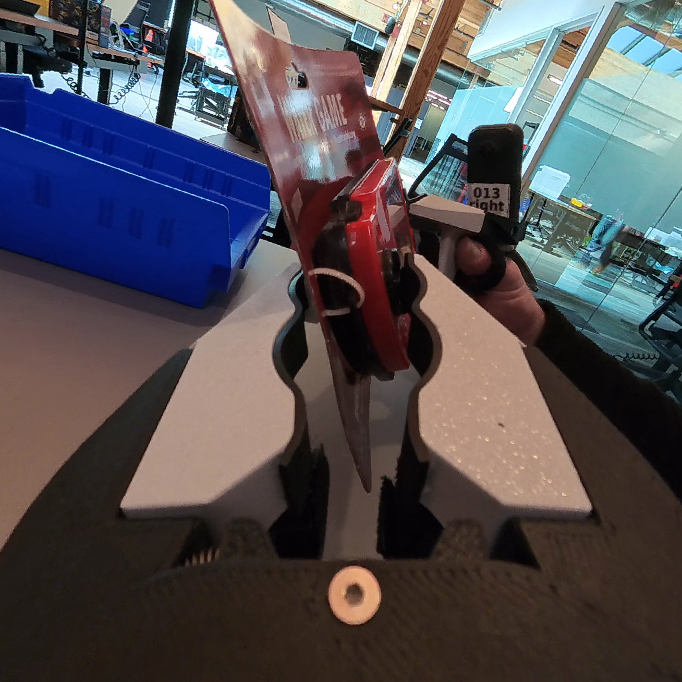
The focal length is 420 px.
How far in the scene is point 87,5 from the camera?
2.353m

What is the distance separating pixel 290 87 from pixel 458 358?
0.285 ft

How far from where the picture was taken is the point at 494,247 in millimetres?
281

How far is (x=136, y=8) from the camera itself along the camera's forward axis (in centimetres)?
314.3

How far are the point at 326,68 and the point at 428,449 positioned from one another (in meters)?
0.138

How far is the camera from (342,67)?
0.161 meters

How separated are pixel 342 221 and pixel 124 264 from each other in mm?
297

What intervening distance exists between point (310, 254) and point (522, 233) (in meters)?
0.267

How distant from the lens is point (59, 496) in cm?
6.8

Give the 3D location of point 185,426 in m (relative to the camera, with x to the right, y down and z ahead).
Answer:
(-0.027, 0.015, 0.078)

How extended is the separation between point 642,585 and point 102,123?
59.4 centimetres

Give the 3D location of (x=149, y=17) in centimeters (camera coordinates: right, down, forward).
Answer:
(-160.3, -274.4, 338.3)

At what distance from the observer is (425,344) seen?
3.88 inches

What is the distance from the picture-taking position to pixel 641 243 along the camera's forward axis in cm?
295.3

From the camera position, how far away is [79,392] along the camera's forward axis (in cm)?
26.3

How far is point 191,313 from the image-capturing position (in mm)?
371

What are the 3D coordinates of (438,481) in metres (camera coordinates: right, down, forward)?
(0.016, 0.022, 0.070)
